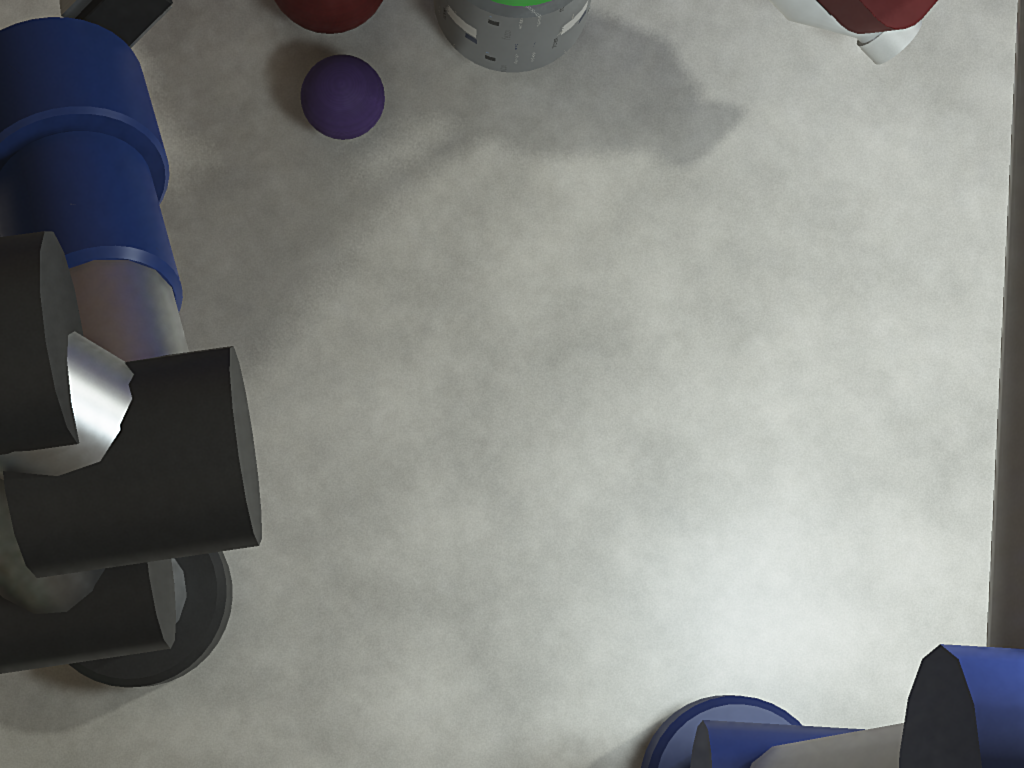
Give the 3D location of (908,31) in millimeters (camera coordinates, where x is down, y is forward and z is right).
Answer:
(-170, 860, 191)

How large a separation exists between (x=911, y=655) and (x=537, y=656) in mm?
188

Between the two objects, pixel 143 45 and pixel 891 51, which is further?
pixel 143 45

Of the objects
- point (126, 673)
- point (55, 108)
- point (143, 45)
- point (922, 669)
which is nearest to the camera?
point (922, 669)

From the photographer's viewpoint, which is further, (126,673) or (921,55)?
(921,55)

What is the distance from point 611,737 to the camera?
88.3 cm

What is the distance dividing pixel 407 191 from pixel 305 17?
0.102 m

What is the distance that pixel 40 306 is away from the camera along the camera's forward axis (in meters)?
0.527

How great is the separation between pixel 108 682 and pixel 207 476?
1.034ft

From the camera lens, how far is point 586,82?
93.6 cm

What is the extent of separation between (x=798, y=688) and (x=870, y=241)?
0.234m

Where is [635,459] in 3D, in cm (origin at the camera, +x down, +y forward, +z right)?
(3.8, 90.5, 6.3)

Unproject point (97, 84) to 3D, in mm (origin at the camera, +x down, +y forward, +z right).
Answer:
(-112, 667, -155)

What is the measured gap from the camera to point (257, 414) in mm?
900

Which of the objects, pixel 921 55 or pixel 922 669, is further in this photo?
pixel 921 55

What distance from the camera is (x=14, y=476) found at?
1.838ft

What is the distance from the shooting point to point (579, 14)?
88.8 cm

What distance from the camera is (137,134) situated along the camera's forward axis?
2.200 feet

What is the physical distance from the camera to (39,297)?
20.76 inches

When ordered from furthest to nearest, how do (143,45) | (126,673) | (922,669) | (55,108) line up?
(143,45)
(126,673)
(55,108)
(922,669)

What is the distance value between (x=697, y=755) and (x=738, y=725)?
2.6 cm

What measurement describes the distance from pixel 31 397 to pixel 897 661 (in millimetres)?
514

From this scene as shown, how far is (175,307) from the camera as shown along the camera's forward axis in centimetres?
63.2
